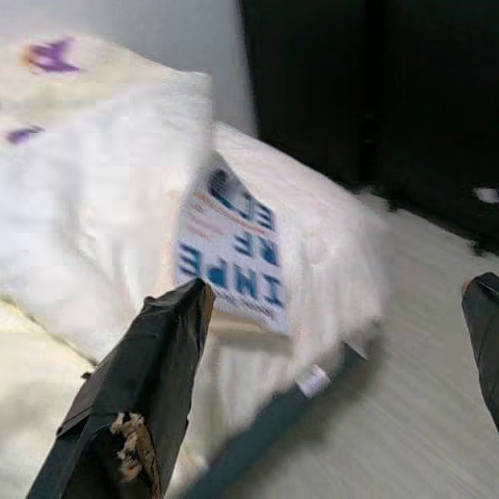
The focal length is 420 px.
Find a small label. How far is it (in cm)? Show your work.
Pixel: (314, 379)
Edge pixels: (302, 390), (325, 372)
Size in pixels = √((325 - 302)² + (390 - 372)²) = 29 px
Real size ≈ 3.7 cm
Depth = focal length · real size / size in pixels = 420 · 3.7 / 29 = 53.6 cm
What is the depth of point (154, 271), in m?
0.430
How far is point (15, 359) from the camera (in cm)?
37.4
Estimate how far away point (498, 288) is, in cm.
9.4
